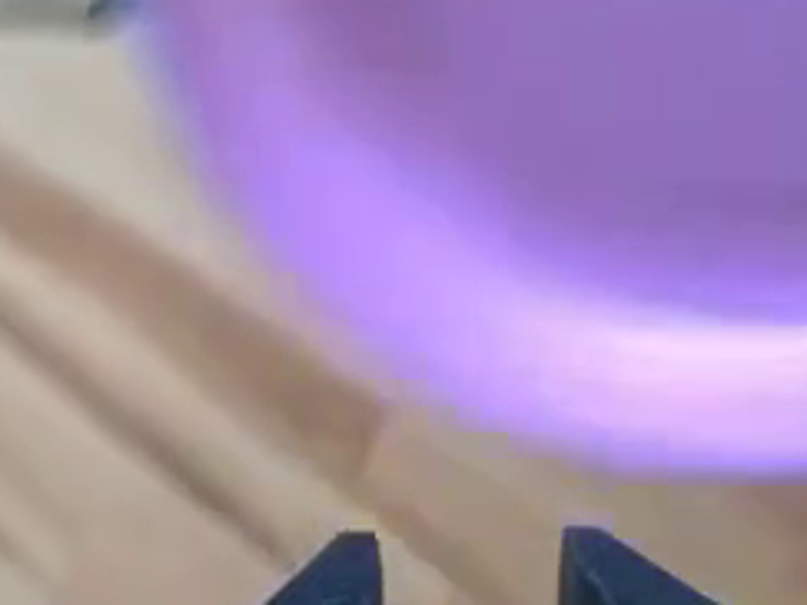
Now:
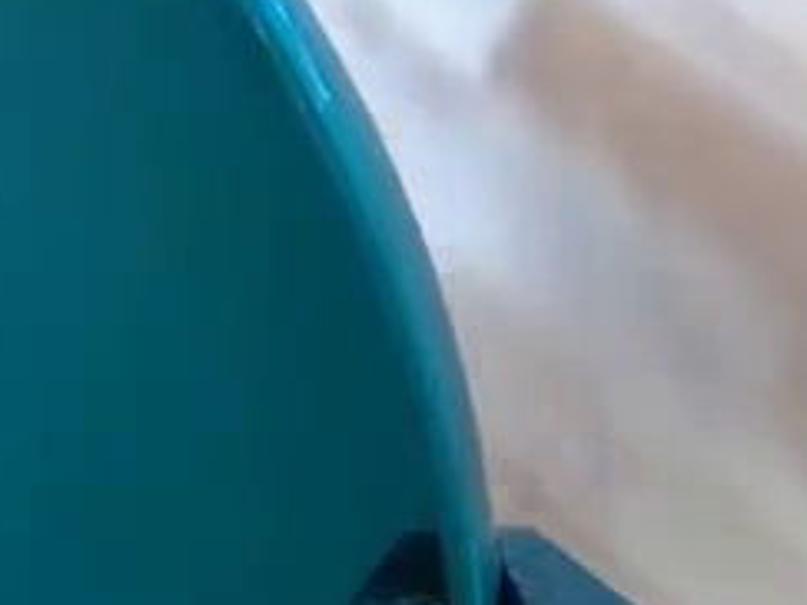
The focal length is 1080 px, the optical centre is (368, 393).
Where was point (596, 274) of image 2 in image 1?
[619, 499]
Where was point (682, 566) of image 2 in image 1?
out of view
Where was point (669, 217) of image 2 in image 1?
hidden
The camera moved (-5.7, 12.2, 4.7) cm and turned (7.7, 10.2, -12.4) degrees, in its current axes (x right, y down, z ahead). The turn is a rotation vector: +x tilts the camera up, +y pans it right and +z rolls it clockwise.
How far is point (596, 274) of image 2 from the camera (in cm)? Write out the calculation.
Same point in image 1: (619, 499)
Lens distortion: small
Corrected for the turn = (619, 499) rotated by (-7.7, -10.2, 12.4) degrees = (383, 675)
Parallax in y = 675 − 274 = 401 px
Pixels from centre = 675 − 393 = 282 px
Depth = (focal length × move down − pixels from centre × move ahead) ÷ parallax = (1080 × 12.2 − 282 × 4.7) ÷ 401 = (13176 − 1325.4) ÷ 401 = 11850.6 ÷ 401 = 29.6 cm
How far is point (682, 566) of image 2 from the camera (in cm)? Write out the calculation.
Same point in image 1: out of view, so can't triangulate
Estimated depth ≈ 28.4 cm
